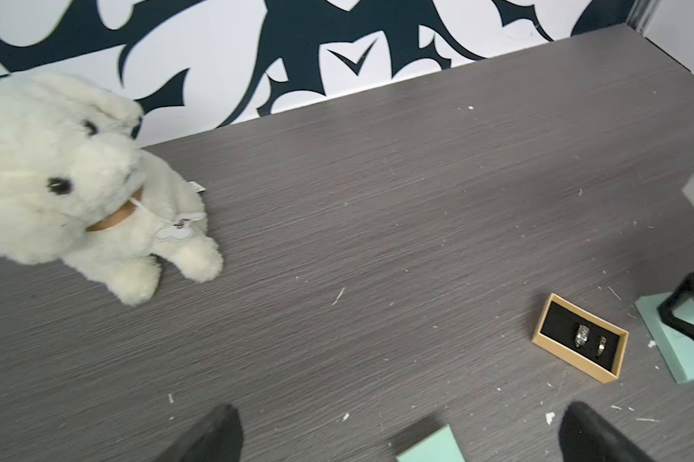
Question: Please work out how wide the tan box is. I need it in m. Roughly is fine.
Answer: It's about 0.05 m across.

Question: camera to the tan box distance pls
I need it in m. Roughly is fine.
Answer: Approximately 0.33 m.

